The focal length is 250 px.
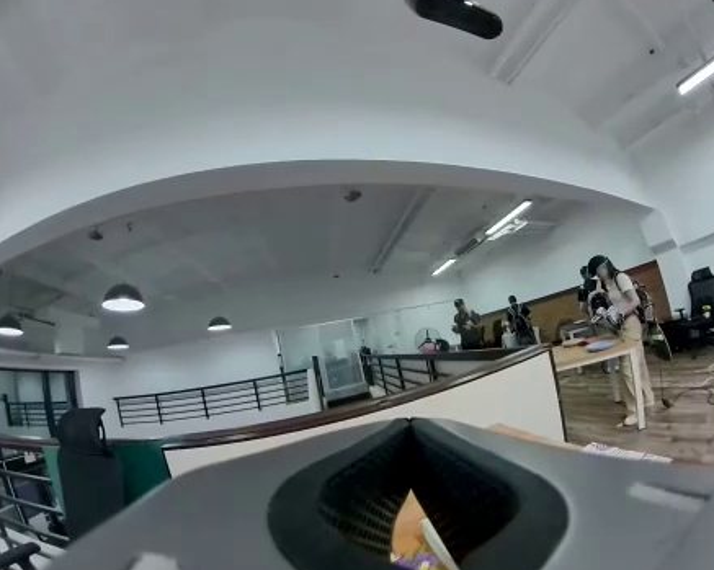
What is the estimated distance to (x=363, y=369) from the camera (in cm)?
534.3

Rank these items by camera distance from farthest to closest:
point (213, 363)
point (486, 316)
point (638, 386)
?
1. point (213, 363)
2. point (486, 316)
3. point (638, 386)

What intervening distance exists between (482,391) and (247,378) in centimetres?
524.6

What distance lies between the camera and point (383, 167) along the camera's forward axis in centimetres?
122.8

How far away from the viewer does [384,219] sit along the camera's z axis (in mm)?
3720

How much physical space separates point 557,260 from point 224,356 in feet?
22.363

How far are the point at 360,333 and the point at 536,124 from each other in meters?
4.693

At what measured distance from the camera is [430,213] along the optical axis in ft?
11.728

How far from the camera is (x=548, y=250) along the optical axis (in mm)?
3573

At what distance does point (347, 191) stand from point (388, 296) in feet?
9.432

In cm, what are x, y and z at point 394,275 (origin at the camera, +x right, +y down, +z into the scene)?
(77.1, -21.0, 510.8)

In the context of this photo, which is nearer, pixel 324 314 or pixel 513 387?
pixel 513 387

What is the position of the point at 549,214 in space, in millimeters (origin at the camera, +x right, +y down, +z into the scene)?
(3190, -1282, 3311)

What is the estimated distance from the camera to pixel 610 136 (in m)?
1.953

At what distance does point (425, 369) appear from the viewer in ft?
8.627

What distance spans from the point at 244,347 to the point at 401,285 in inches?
141.33

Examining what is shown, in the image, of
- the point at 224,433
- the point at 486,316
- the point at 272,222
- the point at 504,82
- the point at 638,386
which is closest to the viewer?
the point at 224,433

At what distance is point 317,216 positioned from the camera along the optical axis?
3.432 m

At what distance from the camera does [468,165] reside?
4.190 ft

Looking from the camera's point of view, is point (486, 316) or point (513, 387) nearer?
point (513, 387)

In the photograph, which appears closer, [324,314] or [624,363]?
[624,363]

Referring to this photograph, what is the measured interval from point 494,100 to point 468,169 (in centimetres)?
94.1

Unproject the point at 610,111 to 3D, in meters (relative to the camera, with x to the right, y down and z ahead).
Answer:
(2.991, -2.343, 1.735)
